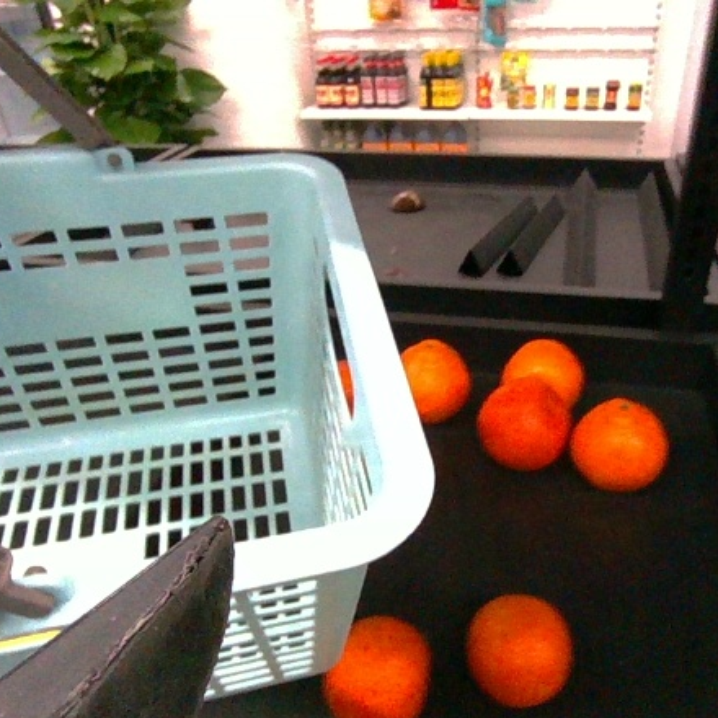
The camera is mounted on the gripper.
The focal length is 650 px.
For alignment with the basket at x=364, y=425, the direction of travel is left.
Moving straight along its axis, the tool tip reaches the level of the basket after 14 cm.
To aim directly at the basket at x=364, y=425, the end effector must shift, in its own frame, down.
